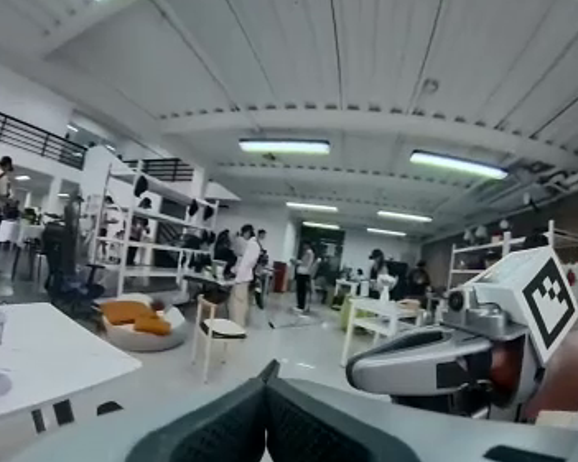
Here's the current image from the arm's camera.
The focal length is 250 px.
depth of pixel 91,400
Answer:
Approx. 1100 mm
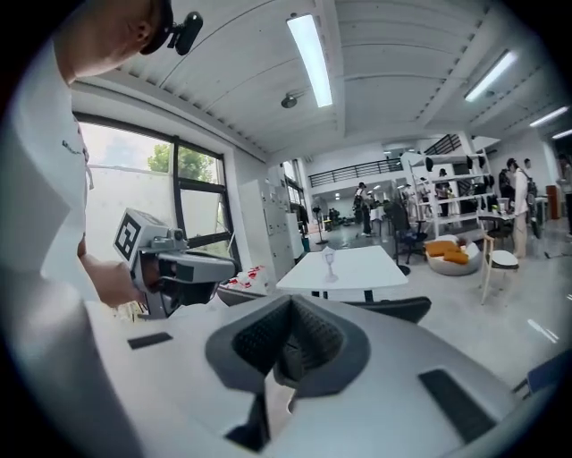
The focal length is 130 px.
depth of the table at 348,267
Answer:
Approx. 830 mm
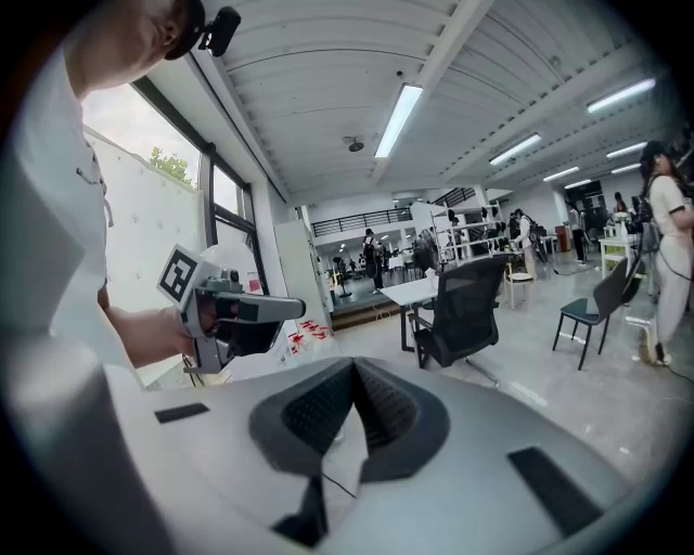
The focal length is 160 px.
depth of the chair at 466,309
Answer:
Approx. 827 mm
